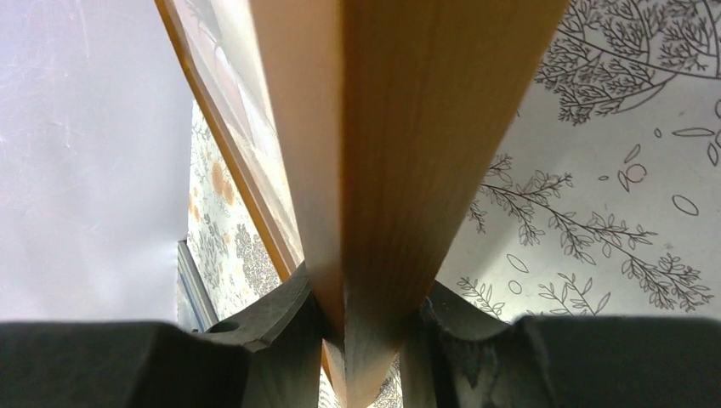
I'd like the distance from the camera to the surface at [108, 228]. In cm, please.
roughly 61.2cm

Work out how far the surface at [89, 69] is from the camera's viewpoint. In cm, please.
roughly 46.3cm

Do you think the surface at [204, 285] or the surface at [599, 180] is closer to the camera?
the surface at [599, 180]

i need the depth for the surface at [610, 42]
In cm, please.
roughly 12.2cm

Measure how much further back the surface at [230, 152] is relative to the surface at [96, 341]. In cm, please.
roughly 29.6cm

Distance from the surface at [230, 152] to the surface at [204, 285] in cm?
roughly 36.0cm

